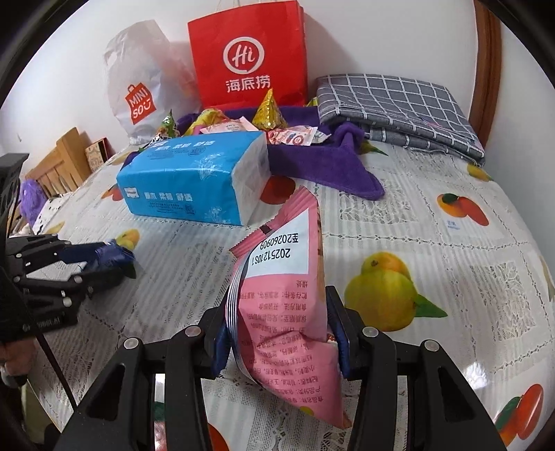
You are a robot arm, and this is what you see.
nearer of the spot at [433, 279] and the spot at [256, 386]:
spot at [256, 386]
distance from camera to the spot at [425, 105] (millimeters):
317
the spot at [383, 164] z distance from camera (millimeters):
250
distance from camera to the spot at [378, 278] (millimeters):
138
closer to camera (the spot at [139, 188] vs the spot at [199, 373]):
spot at [199, 373]
